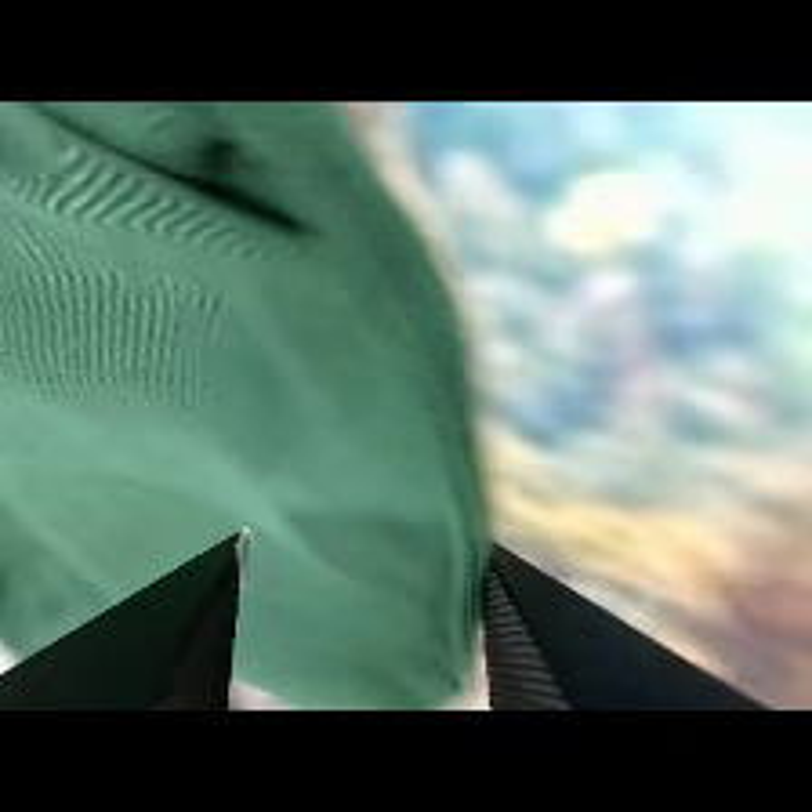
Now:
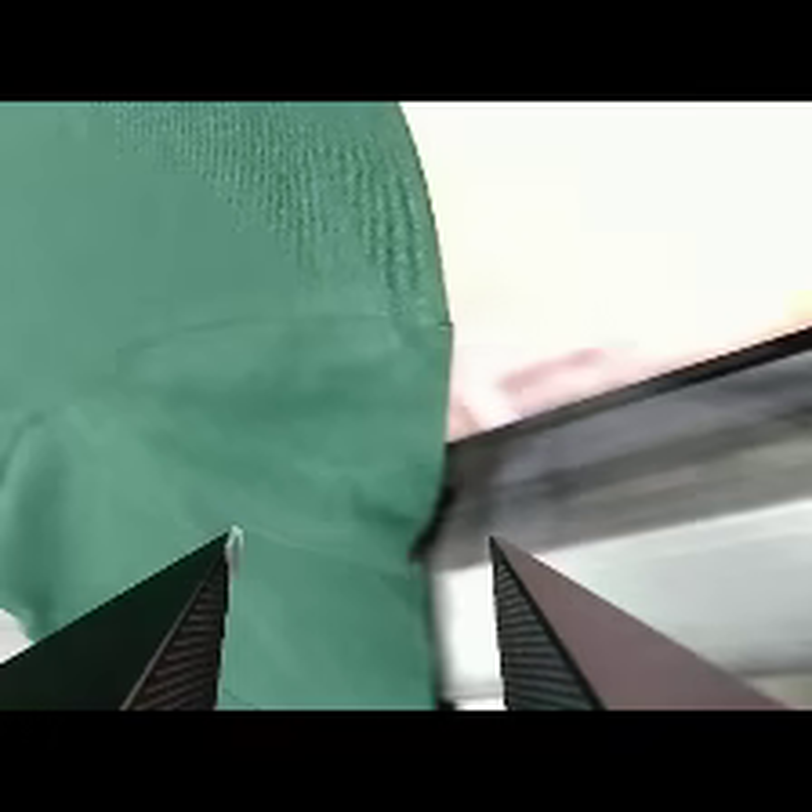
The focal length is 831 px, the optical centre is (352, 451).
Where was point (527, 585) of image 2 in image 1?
on the gripper
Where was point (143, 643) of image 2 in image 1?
on the gripper
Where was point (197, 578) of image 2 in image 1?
on the gripper
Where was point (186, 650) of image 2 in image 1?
on the gripper
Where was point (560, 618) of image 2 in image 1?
on the gripper
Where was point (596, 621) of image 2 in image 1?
on the gripper
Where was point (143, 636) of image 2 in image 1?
on the gripper
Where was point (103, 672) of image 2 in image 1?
on the gripper
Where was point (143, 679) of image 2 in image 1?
on the gripper
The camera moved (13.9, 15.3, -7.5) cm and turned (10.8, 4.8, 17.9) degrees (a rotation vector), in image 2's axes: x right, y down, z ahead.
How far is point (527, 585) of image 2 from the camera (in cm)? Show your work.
Match in image 1: it moves with the camera, so can't triangulate
Depth ~ 17.0 cm
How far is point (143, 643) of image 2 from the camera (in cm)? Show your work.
Match in image 1: it moves with the camera, so can't triangulate
Depth ~ 14.0 cm
